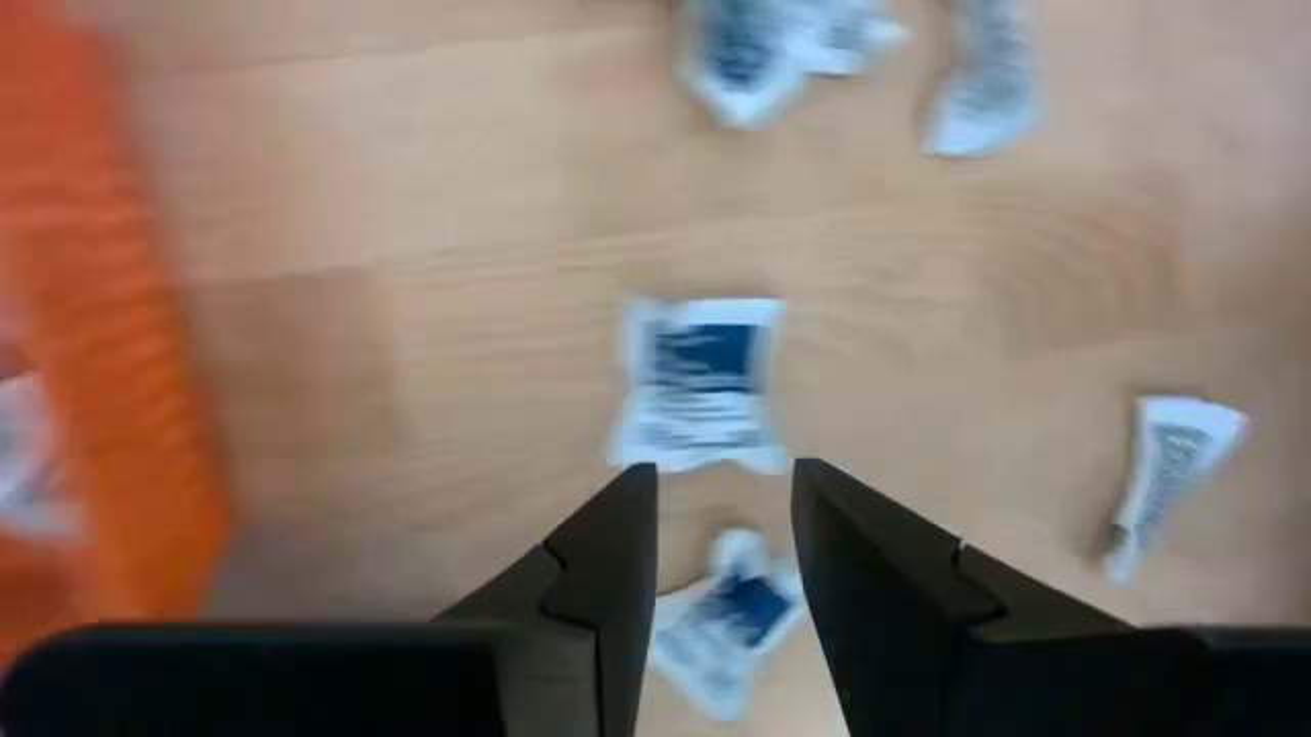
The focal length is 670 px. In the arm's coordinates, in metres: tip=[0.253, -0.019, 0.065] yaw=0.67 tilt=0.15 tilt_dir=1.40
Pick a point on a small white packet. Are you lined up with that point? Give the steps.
Small white packet: pixel (693, 344)
Where the gripper would land: (669, 372)
Offset right in the image: about 0.006 m
Offset up in the image: about 0.006 m
Image right, in the arm's axes = (cos(yaw), sin(yaw)) = (cos(0.67), sin(0.67)) = (0.784, 0.621)
Image up, in the arm's axes = (-sin(yaw), cos(yaw)) = (-0.621, 0.784)
Move = offset right * image right + offset up * image up = 0.006 * (0.784, 0.621) + 0.006 * (-0.621, 0.784) = (0.001, 0.008) m
New position = tip + move = (0.253, -0.019) + (0.001, 0.008) = (0.254, -0.011) m
Distance to move = sqrt(0.001^2 + 0.008^2) = 0.008 m
Lined up (within 0.02 m)? 0.008 < 0.02, so yes
